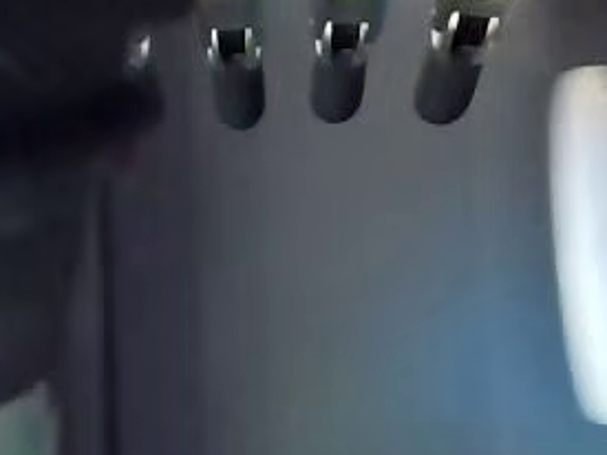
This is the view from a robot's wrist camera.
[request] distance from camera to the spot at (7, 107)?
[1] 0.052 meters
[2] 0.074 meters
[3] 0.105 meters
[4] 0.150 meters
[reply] 1
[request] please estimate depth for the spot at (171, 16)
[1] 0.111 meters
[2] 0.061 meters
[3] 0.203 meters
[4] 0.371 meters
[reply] 2
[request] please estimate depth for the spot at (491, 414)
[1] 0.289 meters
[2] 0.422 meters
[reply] 1
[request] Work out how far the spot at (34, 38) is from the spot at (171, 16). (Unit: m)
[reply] 0.015 meters
